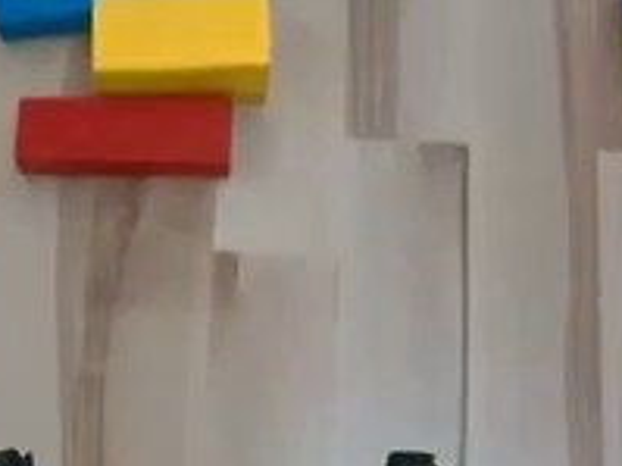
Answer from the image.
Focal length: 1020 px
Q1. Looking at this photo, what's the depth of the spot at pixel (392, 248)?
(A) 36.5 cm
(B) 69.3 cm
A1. A

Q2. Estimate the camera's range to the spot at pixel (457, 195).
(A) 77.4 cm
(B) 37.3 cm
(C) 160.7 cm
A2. B

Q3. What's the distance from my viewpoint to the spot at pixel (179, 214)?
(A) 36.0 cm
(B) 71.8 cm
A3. A

